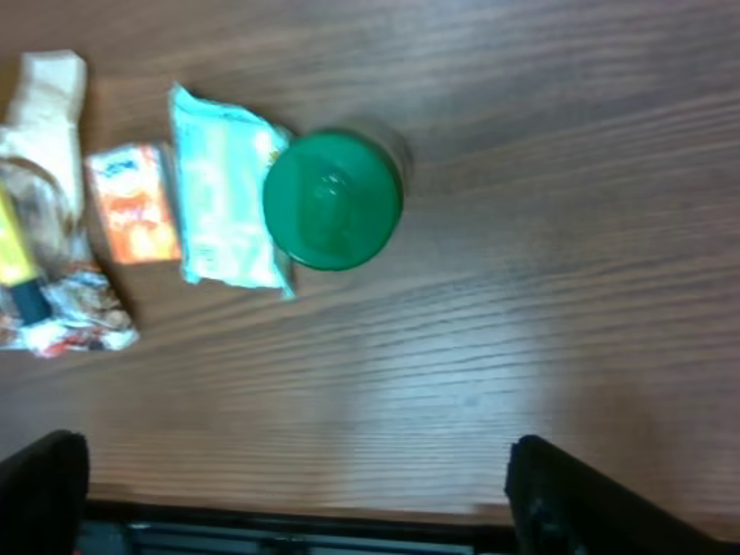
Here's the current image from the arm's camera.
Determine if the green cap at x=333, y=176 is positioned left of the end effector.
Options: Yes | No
No
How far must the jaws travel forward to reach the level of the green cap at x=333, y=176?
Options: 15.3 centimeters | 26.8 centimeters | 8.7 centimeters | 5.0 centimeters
15.3 centimeters
